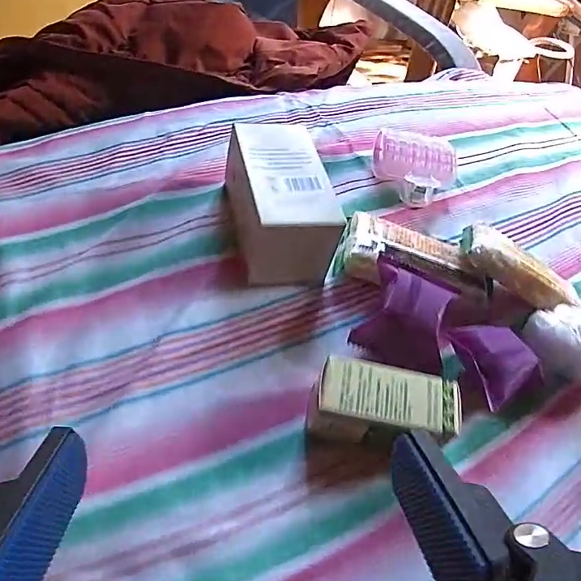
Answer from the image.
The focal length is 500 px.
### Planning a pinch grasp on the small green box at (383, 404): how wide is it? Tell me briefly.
The small green box at (383, 404) has a width of 3.7 cm.

